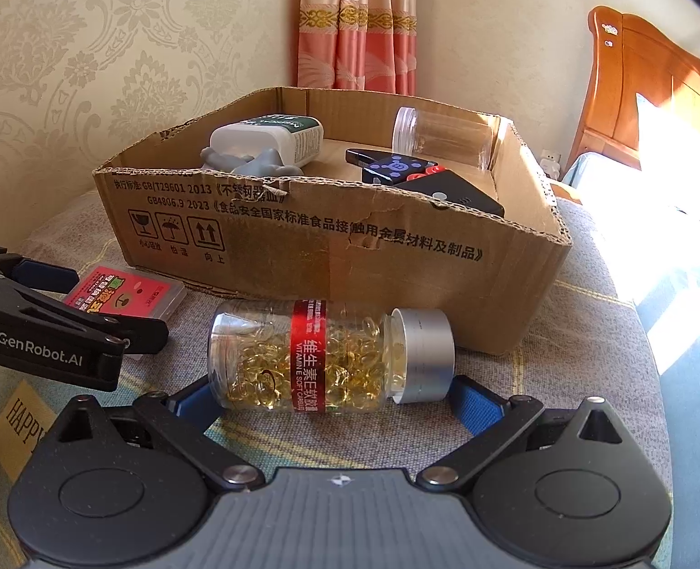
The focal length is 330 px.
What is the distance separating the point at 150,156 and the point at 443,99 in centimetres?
126.0

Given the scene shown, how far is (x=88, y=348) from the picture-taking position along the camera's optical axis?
3.37 inches

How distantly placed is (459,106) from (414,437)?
4.395ft

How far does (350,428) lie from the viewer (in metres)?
0.14

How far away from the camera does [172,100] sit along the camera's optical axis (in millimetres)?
405

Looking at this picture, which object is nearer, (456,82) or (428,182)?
(428,182)

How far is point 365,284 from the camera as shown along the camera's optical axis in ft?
0.49

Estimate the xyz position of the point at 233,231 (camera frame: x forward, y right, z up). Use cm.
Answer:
(15.2, -5.5, 2.5)

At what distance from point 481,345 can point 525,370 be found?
0.106 ft

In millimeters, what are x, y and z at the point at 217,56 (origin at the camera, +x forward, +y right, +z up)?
(461, -226, 402)

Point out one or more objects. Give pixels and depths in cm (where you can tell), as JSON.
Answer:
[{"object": "wooden headboard", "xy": [619, 77]}, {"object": "clear empty jar", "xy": [443, 134]}, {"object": "case", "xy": [125, 293], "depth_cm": 17.4}, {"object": "box", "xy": [334, 254], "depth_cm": 14.4}, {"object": "black remote", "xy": [398, 168], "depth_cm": 21.5}]

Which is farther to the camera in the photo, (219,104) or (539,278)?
(219,104)

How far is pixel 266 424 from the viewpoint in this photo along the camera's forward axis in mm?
135

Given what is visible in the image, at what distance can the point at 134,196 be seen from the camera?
0.503ft

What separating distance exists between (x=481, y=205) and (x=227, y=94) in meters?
0.56

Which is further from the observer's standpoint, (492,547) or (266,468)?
(266,468)

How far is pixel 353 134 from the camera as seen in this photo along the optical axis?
0.34 metres

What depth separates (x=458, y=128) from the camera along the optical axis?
30.6 cm
